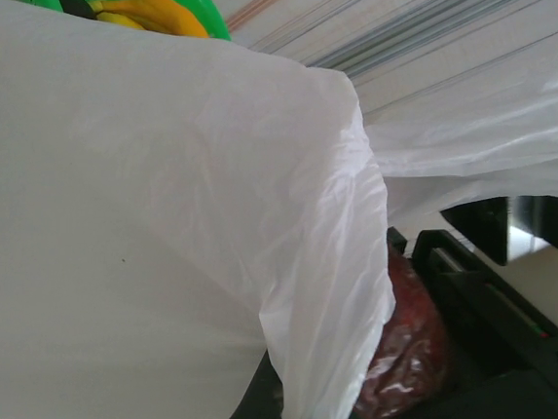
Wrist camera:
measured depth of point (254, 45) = 785 mm
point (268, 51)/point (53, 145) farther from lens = point (268, 51)
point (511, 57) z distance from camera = 742 mm
